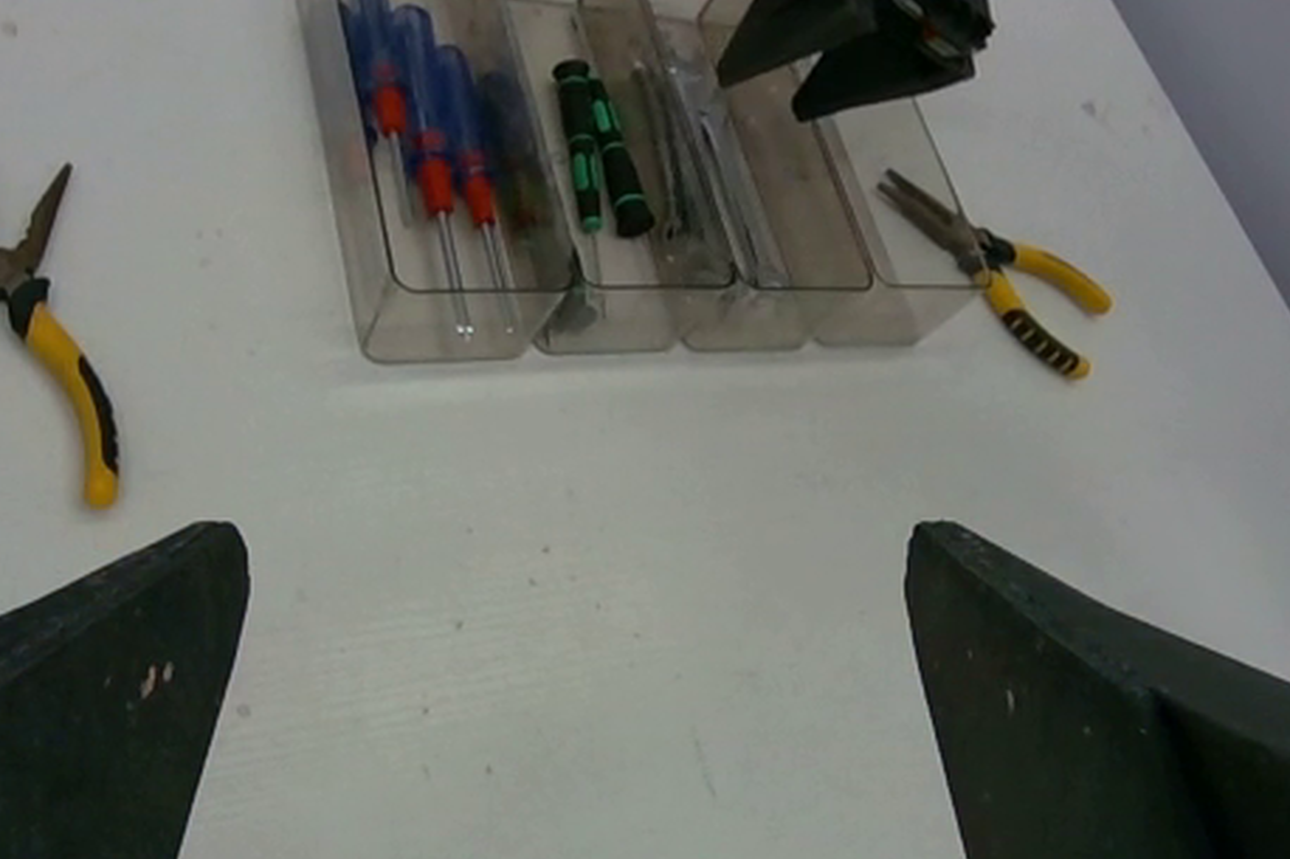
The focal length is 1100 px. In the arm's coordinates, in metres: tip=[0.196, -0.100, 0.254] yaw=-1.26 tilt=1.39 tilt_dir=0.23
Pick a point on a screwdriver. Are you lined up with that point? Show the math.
Screwdriver: pixel (429, 139)
Going straight down, the gripper lands at: (294, 818)
Error right in the image ≈ 0.020 m
Error up in the image ≈ 0.293 m
Image right, in the arm's axes = (cos(yaw), sin(yaw)) = (cos(-1.26), sin(-1.26)) = (0.306, -0.952)
Image up, in the arm's axes = (-sin(yaw), cos(yaw)) = (0.952, 0.306)
Move = error right · image right + error up · image up = 0.020 · (0.306, -0.952) + 0.293 · (0.952, 0.306) = (0.285, 0.071) m
Goal = tip + move = (0.196, -0.100) + (0.285, 0.071) = (0.481, -0.029) m
Length of the move = √(0.285² + 0.071²) = 0.294 m
Lined up (within 0.02 m)? 0.294 ≥ 0.02, so no
